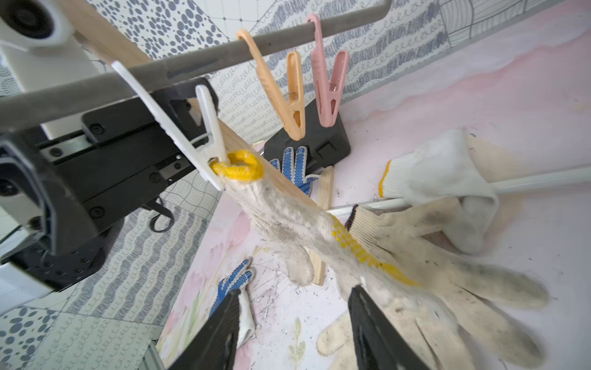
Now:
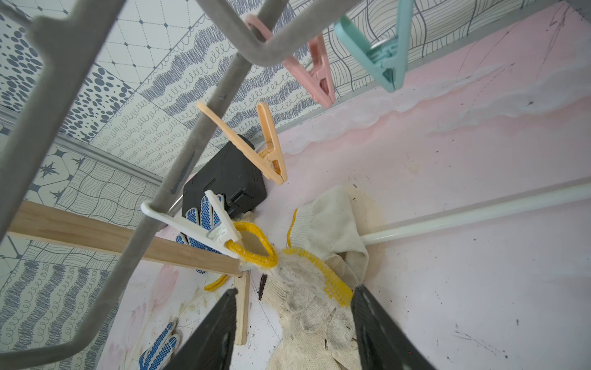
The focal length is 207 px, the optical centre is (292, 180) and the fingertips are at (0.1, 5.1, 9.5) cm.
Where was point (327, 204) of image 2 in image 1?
[439, 148]
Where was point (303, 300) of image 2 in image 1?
[398, 246]
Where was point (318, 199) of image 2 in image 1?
[423, 146]
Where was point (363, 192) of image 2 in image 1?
[487, 140]
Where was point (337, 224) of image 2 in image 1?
[453, 167]
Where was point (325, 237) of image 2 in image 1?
[434, 182]
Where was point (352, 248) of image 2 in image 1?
[476, 192]
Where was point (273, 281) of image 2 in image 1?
[360, 226]
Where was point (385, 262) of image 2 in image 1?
[521, 215]
